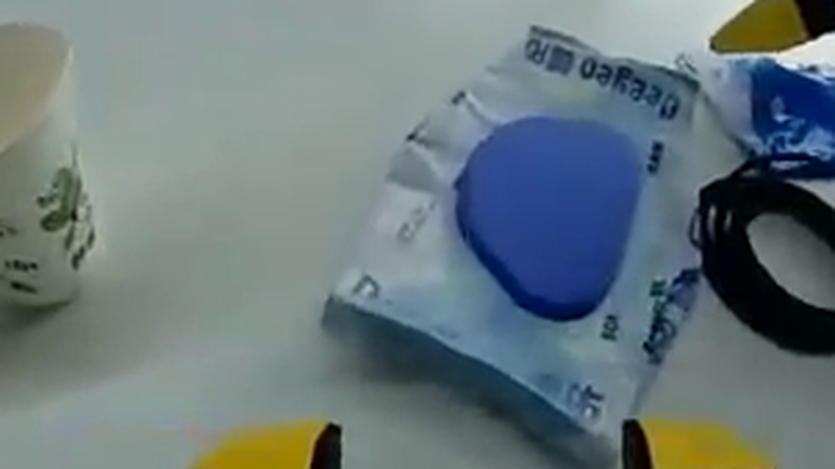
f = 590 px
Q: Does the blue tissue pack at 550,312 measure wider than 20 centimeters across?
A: no
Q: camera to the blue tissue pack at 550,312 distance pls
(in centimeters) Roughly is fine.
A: roughly 20 centimeters
